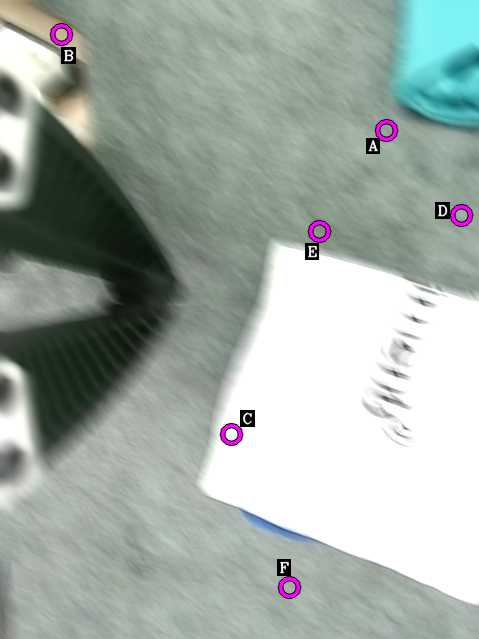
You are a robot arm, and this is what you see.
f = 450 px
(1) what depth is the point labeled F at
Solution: 29.5 centimetres
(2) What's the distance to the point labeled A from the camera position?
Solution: 23.2 centimetres
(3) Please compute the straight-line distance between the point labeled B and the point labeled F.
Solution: 35.7 centimetres
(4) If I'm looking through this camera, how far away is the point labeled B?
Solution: 24.3 centimetres
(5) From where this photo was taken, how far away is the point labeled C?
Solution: 23.5 centimetres
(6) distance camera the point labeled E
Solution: 24.6 centimetres
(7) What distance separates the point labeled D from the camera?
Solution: 23.5 centimetres
